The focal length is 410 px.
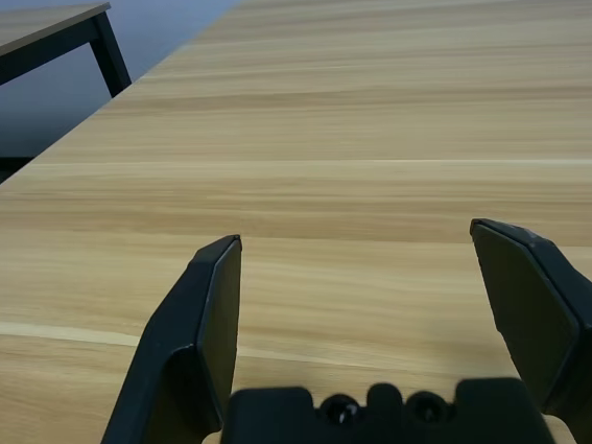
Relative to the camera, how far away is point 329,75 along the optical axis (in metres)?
0.408

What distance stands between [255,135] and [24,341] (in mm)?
206

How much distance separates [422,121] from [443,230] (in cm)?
12.6

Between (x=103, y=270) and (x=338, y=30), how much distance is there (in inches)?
17.16

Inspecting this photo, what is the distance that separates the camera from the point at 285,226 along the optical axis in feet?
0.768

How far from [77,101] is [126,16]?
0.403 m

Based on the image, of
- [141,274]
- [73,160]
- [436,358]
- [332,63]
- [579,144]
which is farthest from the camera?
[332,63]

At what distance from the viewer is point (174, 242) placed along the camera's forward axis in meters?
0.233

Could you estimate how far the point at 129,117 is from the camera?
394 mm

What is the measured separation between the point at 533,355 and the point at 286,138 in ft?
0.828

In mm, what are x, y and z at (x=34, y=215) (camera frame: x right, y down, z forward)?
(-173, -4, 276)

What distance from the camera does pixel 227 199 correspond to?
0.261 metres

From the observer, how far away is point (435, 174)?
10.19 inches

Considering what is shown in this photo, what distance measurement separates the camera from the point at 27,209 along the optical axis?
28.4cm

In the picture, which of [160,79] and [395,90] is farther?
[160,79]

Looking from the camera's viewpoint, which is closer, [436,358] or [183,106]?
[436,358]

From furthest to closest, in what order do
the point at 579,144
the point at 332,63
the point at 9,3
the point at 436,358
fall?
the point at 9,3, the point at 332,63, the point at 579,144, the point at 436,358

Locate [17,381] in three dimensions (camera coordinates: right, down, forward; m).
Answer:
(-0.113, 0.065, 0.169)

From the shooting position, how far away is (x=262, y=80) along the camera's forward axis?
42.2cm

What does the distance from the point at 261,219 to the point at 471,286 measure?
0.118 m

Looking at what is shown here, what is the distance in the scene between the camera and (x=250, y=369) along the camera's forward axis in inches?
6.42

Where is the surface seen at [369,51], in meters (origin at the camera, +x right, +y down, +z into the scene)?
(0.080, -0.186, 0.449)

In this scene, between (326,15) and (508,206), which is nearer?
(508,206)
